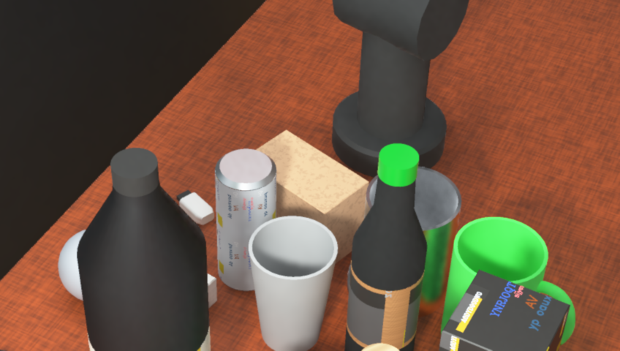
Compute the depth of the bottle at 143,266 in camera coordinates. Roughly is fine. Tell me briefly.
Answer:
In camera coordinates, the bottle at 143,266 has a depth of 79 cm.
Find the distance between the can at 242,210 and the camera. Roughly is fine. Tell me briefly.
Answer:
In camera coordinates, the can at 242,210 has a depth of 104 cm.
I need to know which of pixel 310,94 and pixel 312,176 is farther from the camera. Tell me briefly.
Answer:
Between pixel 312,176 and pixel 310,94, the one that lies farther from the camera is pixel 310,94.
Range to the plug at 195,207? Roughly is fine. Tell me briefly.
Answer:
From the viewpoint of this photo, the plug at 195,207 is 118 cm away.
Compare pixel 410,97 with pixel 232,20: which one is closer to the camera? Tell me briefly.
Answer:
In the comparison between pixel 410,97 and pixel 232,20, the closer to the camera is pixel 410,97.
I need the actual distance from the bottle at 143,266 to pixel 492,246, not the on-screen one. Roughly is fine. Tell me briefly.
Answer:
A straight line from the bottle at 143,266 to pixel 492,246 would be 38 cm long.
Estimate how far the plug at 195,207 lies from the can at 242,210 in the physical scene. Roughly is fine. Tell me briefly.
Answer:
The can at 242,210 and the plug at 195,207 sit about 15 cm from each other.
